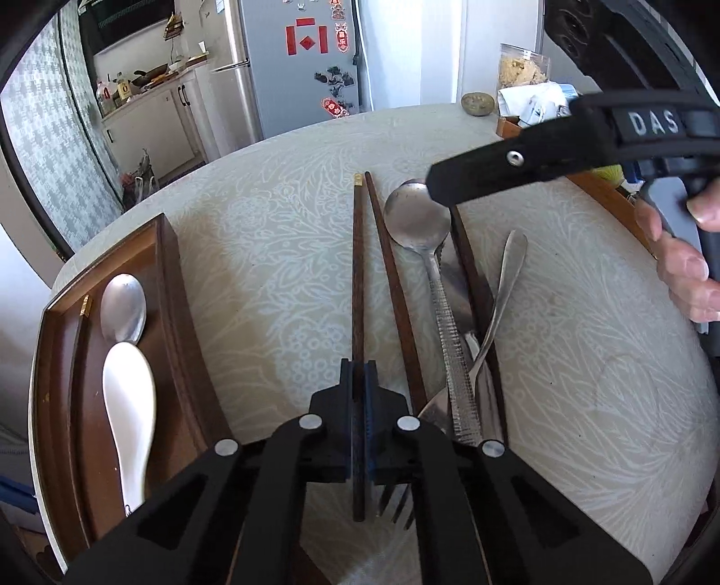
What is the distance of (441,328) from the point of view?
0.448ft

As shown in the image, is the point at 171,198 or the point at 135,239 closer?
the point at 135,239

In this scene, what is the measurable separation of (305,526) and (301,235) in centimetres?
17.7

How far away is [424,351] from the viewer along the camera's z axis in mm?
135

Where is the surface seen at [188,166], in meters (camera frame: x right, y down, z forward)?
(-1.237, -0.962, 1.574)

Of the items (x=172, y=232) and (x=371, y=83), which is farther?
(x=371, y=83)

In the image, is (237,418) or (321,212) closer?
(237,418)

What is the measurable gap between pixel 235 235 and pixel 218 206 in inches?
2.37

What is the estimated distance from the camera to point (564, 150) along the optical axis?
0.06 m

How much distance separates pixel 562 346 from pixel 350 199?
18.6 centimetres

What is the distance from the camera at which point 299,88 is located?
2.076 ft

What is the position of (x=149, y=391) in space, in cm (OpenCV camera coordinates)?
(-10.0, 4.5, 9.9)

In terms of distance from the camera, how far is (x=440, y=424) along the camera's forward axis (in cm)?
10.9

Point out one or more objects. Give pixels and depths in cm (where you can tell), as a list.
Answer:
- metal spoon (123, 308): 12.8 cm
- dark wooden chopstick (358, 279): 16.1 cm
- small metal utensil (506, 279): 15.6 cm
- brown wooden tray (176, 288): 15.0 cm
- white ceramic spoon (128, 405)
- fork (396, 506): 9.2 cm

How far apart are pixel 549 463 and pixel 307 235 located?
0.20 m

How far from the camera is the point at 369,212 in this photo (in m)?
0.20

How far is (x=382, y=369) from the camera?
5.13 inches

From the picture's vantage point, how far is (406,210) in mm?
174
